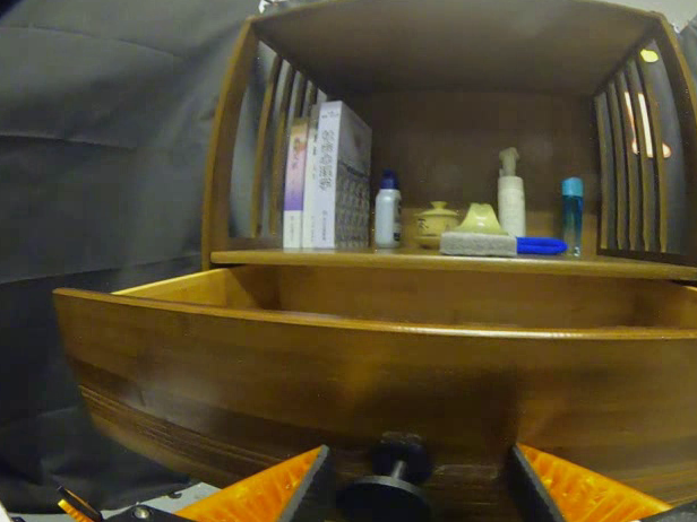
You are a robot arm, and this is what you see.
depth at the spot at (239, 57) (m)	0.394
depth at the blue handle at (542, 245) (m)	0.466
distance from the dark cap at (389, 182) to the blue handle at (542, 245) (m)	0.260
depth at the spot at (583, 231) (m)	0.583
